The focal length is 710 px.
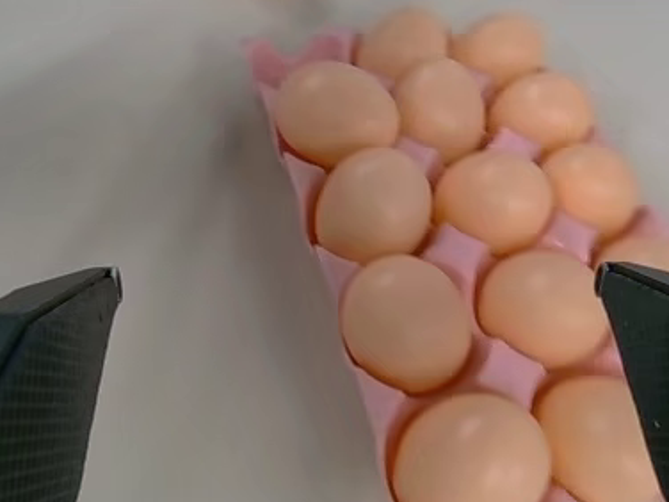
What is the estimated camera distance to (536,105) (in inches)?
11.36

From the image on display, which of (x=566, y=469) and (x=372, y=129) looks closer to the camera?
(x=566, y=469)

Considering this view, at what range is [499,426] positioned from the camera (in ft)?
0.64

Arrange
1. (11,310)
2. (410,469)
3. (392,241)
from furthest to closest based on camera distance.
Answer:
(392,241) → (410,469) → (11,310)

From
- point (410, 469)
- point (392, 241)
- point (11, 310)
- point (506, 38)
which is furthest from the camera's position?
point (506, 38)

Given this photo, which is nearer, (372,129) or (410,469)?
(410,469)

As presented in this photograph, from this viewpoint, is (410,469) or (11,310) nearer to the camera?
(11,310)

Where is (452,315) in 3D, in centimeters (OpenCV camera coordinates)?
(3.7, 2.0, 21.9)

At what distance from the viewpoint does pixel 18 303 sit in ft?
0.26

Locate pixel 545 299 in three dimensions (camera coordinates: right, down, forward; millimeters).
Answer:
(67, 16, 225)

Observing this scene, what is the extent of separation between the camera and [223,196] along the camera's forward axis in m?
0.29

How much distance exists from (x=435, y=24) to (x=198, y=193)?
13.0 centimetres

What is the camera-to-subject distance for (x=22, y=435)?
2.72 inches

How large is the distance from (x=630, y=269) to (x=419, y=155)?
0.585ft

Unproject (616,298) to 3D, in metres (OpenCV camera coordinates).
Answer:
(0.039, 0.007, 0.098)

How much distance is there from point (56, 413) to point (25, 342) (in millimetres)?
11

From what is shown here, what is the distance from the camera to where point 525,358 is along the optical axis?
0.721ft

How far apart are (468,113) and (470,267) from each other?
7.5 cm

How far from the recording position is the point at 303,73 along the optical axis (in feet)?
0.89

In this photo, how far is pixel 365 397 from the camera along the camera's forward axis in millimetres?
207

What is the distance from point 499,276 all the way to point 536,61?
13.2 centimetres

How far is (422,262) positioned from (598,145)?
0.10m

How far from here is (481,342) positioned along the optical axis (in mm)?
225
